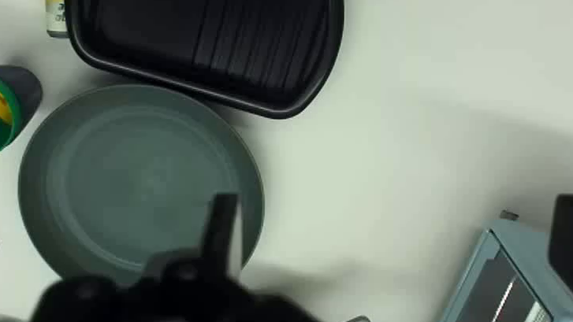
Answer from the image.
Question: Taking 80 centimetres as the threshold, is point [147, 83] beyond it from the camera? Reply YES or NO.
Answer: NO

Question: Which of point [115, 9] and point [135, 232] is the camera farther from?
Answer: point [135, 232]

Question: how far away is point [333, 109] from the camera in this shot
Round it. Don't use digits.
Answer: sixty centimetres

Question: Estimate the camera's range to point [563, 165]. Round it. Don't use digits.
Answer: sixty-three centimetres

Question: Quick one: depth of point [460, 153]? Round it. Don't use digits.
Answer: sixty-two centimetres

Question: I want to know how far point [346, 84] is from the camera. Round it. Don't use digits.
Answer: fifty-nine centimetres

